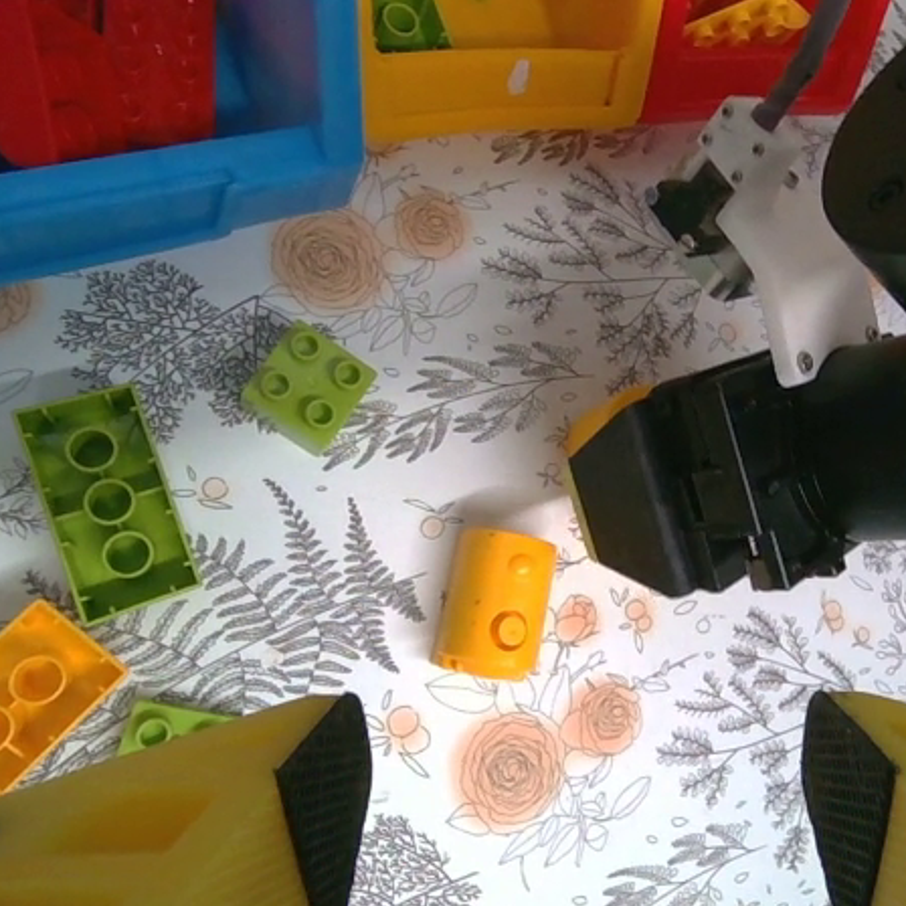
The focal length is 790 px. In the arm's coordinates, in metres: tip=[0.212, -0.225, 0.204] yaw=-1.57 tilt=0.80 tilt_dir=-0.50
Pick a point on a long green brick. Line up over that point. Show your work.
Long green brick: pixel (100, 476)
Spot straight below the gripper: (335, 665)
Offset right in the image ≈ -0.072 m
Offset up in the image ≈ 0.056 m
Image right, in the arm's axes = (cos(yaw), sin(yaw)) = (cos(-1.57), sin(-1.57)) = (0.001, -1.000)
Image up, in the arm's axes = (-sin(yaw), cos(yaw)) = (1.000, 0.001)
Move = offset right * image right + offset up * image up = -0.072 * (0.001, -1.000) + 0.056 * (1.000, 0.001) = (0.056, 0.072) m
Goal = tip + move = (0.212, -0.225) + (0.056, 0.072) = (0.268, -0.153) m
Length of the move = sqrt(0.056^2 + 0.072^2) = 0.091 m
Lined up before moving (within 0.02 m)? 0.091 >= 0.02, so no
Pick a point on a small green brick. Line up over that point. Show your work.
Small green brick: pixel (310, 385)
Spot straight below the gripper: (335, 665)
Offset right in the image ≈ -0.016 m
Offset up in the image ≈ 0.089 m
Image right, in the arm's axes = (cos(yaw), sin(yaw)) = (cos(-1.57), sin(-1.57)) = (0.001, -1.000)
Image up, in the arm's axes = (-sin(yaw), cos(yaw)) = (1.000, 0.001)
Move = offset right * image right + offset up * image up = -0.016 * (0.001, -1.000) + 0.089 * (1.000, 0.001) = (0.089, 0.016) m
Goal = tip + move = (0.212, -0.225) + (0.089, 0.016) = (0.301, -0.209) m
Length of the move = sqrt(0.089^2 + 0.016^2) = 0.090 m
Lined up before moving (within 0.02 m)? 0.090 >= 0.02, so no
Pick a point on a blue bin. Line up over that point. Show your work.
Blue bin: pixel (284, 158)
Spot straight below the gripper: (335, 665)
Offset right in the image ≈ -0.031 m
Offset up in the image ≈ 0.145 m
Image right, in the arm's axes = (cos(yaw), sin(yaw)) = (cos(-1.57), sin(-1.57)) = (0.001, -1.000)
Image up, in the arm's axes = (-sin(yaw), cos(yaw)) = (1.000, 0.001)
Move = offset right * image right + offset up * image up = -0.031 * (0.001, -1.000) + 0.145 * (1.000, 0.001) = (0.145, 0.031) m
Goal = tip + move = (0.212, -0.225) + (0.145, 0.031) = (0.357, -0.194) m
Length of the move = sqrt(0.145^2 + 0.031^2) = 0.148 m
Lined up before moving (within 0.02 m)? 0.148 >= 0.02, so no
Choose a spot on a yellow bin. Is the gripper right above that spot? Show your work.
Yellow bin: pixel (553, 51)
Spot straight below the gripper: (335, 665)
Offset right in the image ≈ 0.058 m
Offset up in the image ≈ 0.217 m
Image right, in the arm's axes = (cos(yaw), sin(yaw)) = (cos(-1.57), sin(-1.57)) = (0.001, -1.000)
Image up, in the arm's axes = (-sin(yaw), cos(yaw)) = (1.000, 0.001)
Move = offset right * image right + offset up * image up = 0.058 * (0.001, -1.000) + 0.217 * (1.000, 0.001) = (0.217, -0.058) m
Goal = tip + move = (0.212, -0.225) + (0.217, -0.058) = (0.429, -0.283) m
Length of the move = sqrt(0.217^2 + (-0.058)^2) = 0.225 m
Lined up (within 0.02 m)? 0.225 >= 0.02, so no
